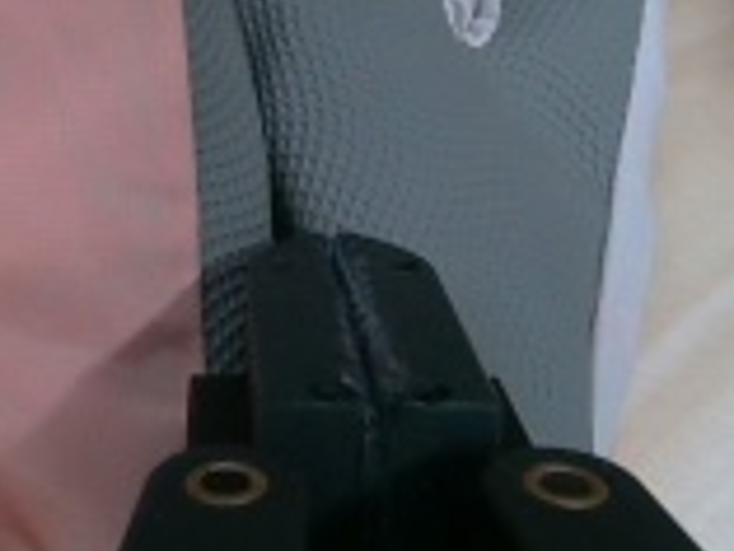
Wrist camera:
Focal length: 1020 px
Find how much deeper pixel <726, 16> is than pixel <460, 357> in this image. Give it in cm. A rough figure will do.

8 centimetres

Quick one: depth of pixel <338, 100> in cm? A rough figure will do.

12 centimetres

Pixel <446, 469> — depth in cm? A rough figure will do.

8 centimetres

